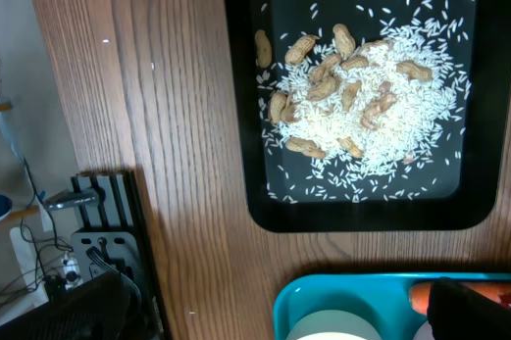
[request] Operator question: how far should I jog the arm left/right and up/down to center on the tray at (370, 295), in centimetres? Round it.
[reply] 9cm right, then 17cm down
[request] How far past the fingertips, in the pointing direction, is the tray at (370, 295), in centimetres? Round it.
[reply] roughly 16cm
